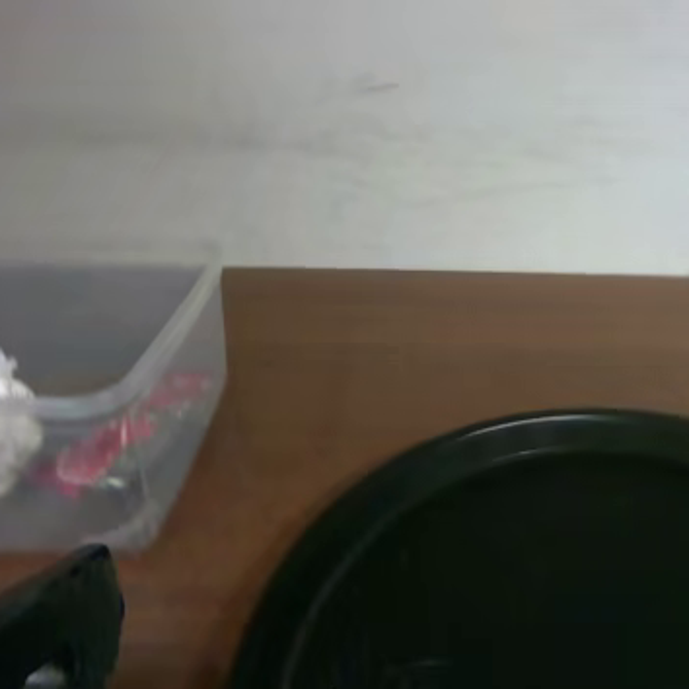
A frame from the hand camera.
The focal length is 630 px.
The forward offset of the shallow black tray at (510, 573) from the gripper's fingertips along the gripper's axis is 15.6 centimetres.
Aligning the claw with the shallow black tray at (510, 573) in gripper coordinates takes 3.8 centimetres right and 15.8 centimetres down.
